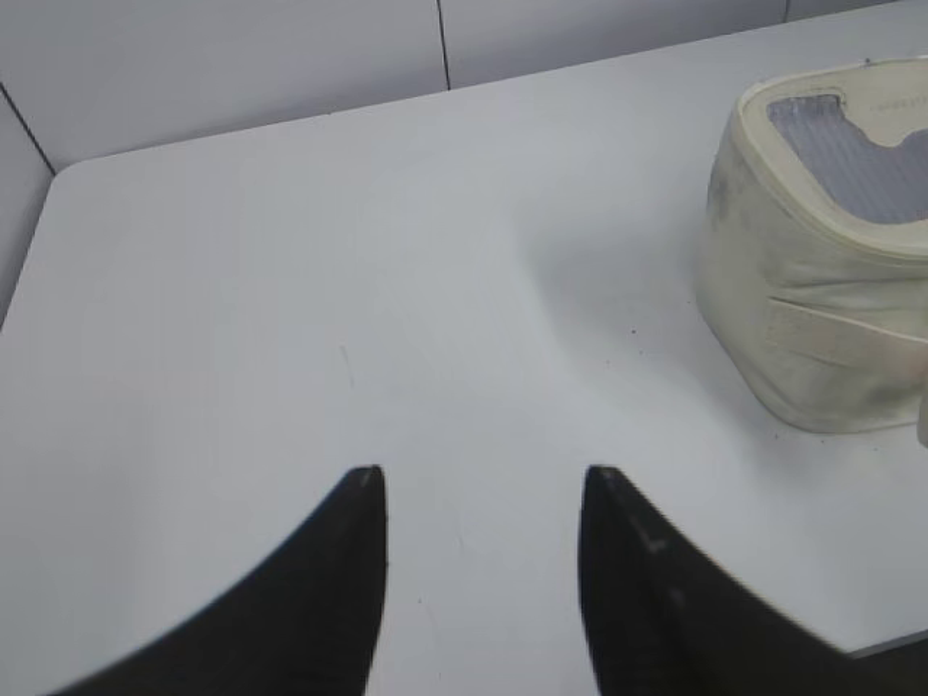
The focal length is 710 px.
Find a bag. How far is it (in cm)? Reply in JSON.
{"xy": [814, 274], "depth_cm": 35.1}
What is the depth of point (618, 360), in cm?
45.1
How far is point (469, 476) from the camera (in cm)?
40.2
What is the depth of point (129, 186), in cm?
63.9
